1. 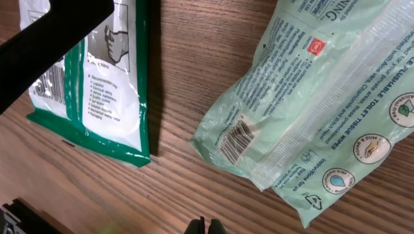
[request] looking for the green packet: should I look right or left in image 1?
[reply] right
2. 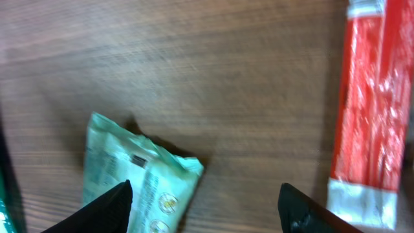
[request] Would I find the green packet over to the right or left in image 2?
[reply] left
